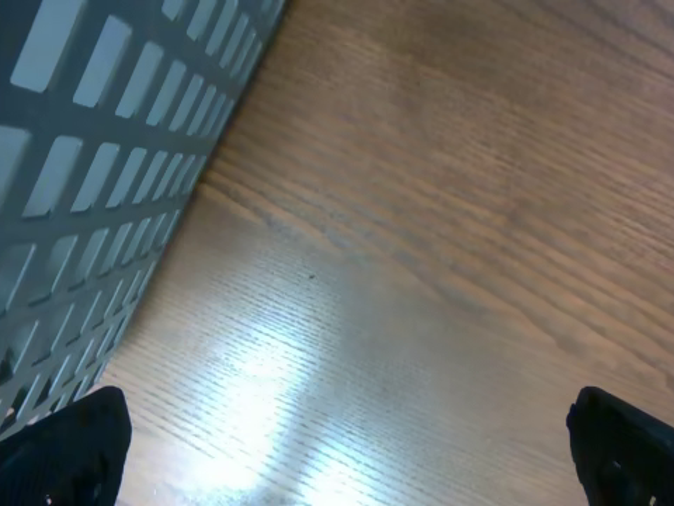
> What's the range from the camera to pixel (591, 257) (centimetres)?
30.7 centimetres
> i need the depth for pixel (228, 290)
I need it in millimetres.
333 millimetres
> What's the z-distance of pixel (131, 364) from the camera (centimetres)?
34.5 centimetres
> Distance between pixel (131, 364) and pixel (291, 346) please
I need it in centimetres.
12.4 centimetres
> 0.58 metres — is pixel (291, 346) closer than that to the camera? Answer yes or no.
yes
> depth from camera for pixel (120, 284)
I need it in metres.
0.250 metres
